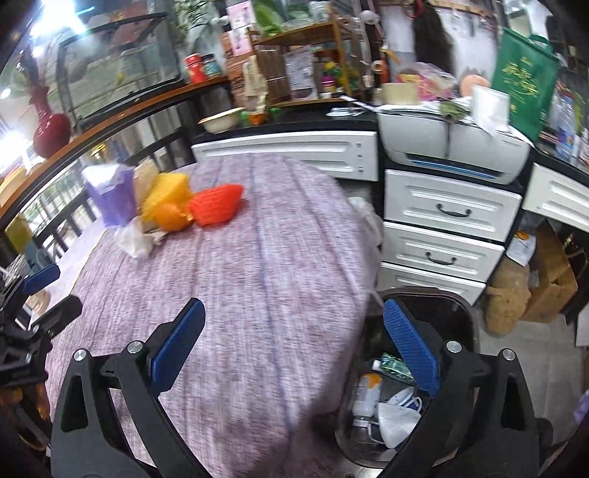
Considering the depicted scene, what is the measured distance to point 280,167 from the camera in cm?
43.9

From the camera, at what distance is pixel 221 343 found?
6.84 inches

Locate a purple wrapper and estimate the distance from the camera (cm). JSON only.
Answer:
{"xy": [110, 198], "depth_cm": 22.1}

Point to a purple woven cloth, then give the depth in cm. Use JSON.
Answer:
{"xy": [258, 258], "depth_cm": 24.8}

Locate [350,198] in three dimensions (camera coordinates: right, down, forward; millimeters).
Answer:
(173, -127, 702)

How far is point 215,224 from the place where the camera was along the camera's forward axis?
32.4 cm

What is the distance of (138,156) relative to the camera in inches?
44.85

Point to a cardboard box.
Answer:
(545, 287)

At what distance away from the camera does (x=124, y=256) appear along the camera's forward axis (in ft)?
1.030

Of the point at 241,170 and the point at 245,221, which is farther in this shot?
the point at 241,170

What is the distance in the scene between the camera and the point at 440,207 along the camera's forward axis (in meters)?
0.554

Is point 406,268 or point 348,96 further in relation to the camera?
point 406,268

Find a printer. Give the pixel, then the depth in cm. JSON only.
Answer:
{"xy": [453, 147], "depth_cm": 39.7}

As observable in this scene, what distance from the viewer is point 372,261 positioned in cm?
24.0

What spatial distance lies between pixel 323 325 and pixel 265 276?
3.19 inches

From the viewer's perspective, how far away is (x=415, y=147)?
1.531ft

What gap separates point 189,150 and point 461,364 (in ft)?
5.672

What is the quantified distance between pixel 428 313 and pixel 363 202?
16.07 inches

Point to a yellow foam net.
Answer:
[166, 195]

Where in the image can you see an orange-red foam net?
(217,203)

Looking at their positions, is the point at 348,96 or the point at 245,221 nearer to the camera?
the point at 245,221

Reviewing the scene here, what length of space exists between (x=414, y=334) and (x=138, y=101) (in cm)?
111.7

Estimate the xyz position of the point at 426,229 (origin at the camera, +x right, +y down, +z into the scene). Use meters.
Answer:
(0.406, -0.026, 0.621)
